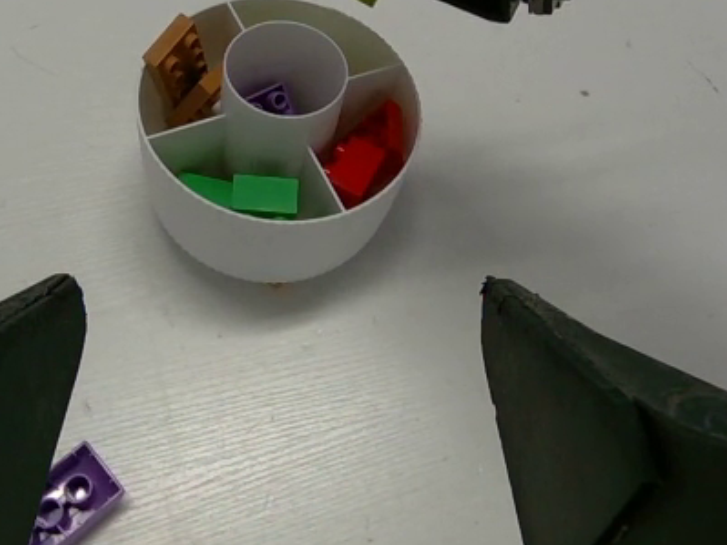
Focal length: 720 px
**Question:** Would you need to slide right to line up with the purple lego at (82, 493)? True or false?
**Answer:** False

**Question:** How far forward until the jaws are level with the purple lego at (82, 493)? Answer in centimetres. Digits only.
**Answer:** 2.9

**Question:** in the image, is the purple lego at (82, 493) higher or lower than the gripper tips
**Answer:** Lower

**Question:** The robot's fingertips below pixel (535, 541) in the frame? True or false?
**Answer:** False

